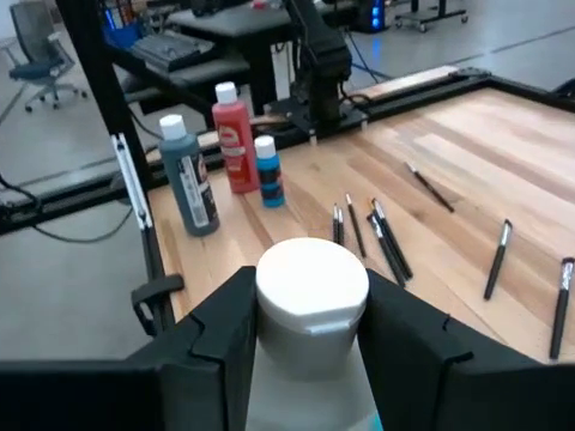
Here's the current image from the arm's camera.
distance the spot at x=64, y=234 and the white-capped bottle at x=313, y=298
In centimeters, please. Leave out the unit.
232.8
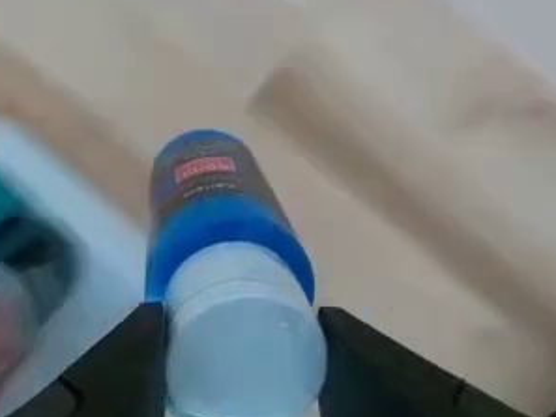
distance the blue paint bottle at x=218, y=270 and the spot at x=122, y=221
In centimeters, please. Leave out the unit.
20.7
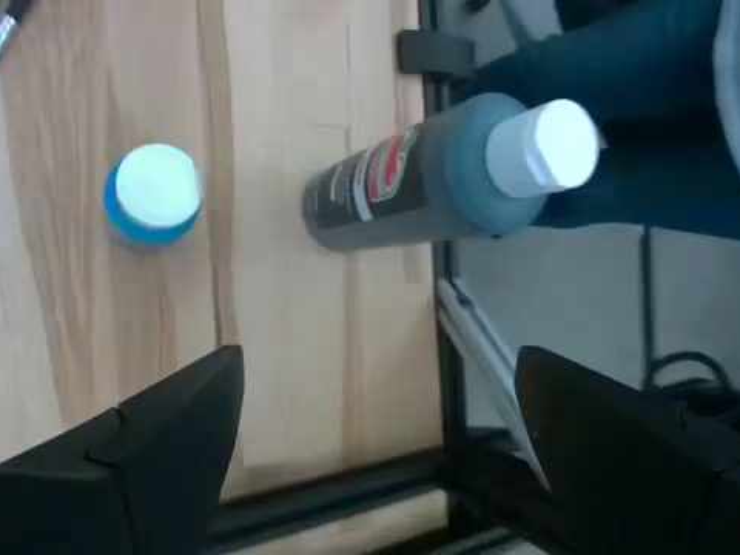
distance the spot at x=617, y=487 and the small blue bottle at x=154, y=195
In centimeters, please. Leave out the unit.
14.3
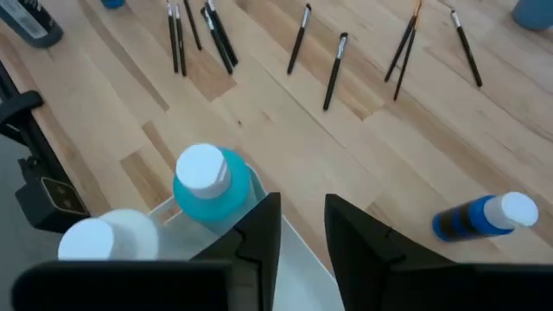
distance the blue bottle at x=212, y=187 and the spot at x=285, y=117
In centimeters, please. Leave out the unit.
22.2
